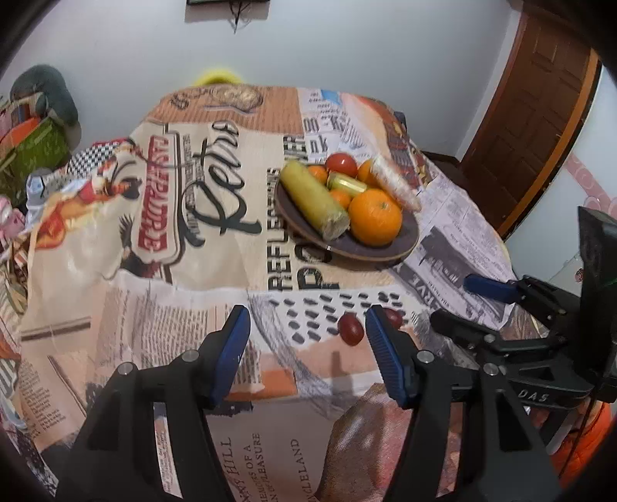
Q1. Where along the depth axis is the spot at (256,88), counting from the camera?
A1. 49.4 cm.

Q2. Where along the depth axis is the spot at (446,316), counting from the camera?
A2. 13.8 cm.

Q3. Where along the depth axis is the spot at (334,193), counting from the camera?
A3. 28.0 cm.

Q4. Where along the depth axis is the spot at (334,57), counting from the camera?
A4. 100.9 cm.

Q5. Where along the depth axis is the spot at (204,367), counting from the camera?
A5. 7.1 cm.

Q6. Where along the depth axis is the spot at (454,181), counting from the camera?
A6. 171.3 cm.

